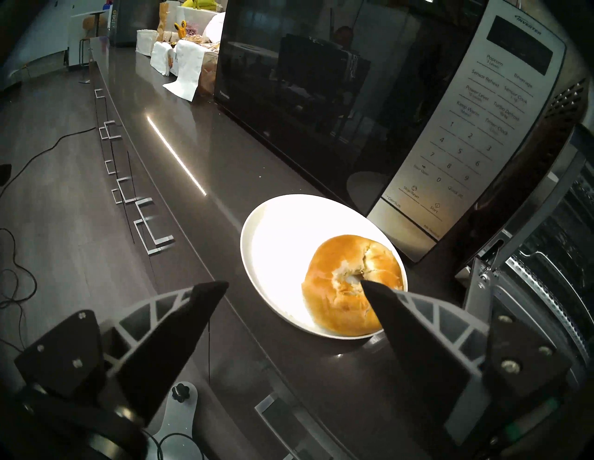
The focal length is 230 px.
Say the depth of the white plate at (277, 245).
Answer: 9.6 inches
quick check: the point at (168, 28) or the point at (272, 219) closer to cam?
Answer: the point at (272, 219)
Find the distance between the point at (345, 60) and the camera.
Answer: 9.8 inches
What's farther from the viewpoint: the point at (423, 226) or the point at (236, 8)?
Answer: the point at (236, 8)
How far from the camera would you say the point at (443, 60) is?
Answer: 7.0 inches
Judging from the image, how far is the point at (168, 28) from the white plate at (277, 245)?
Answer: 37.7 inches
